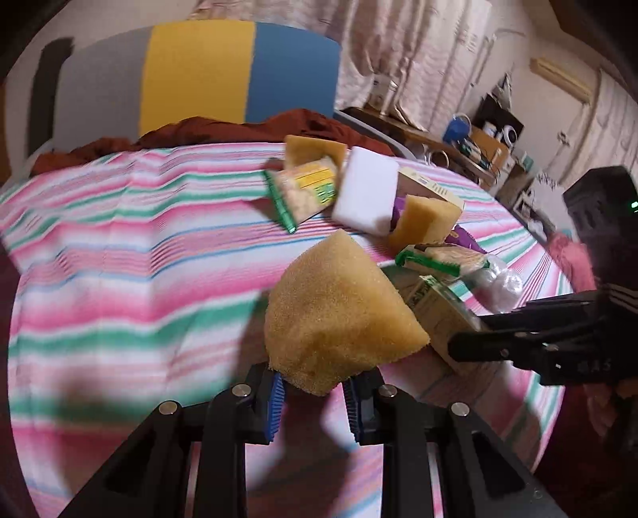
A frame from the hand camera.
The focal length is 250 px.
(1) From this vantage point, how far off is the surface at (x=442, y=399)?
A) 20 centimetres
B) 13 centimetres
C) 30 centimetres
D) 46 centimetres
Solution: B)
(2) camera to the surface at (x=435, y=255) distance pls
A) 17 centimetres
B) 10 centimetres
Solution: A)
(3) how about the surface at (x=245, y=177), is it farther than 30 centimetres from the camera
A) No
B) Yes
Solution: A)
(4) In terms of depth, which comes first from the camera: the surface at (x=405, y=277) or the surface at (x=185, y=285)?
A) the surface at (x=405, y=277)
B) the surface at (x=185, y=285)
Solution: B)
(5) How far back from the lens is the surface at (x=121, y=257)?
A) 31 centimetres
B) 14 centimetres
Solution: B)
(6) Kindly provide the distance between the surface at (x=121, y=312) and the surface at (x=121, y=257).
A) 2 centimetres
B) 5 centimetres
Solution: B)
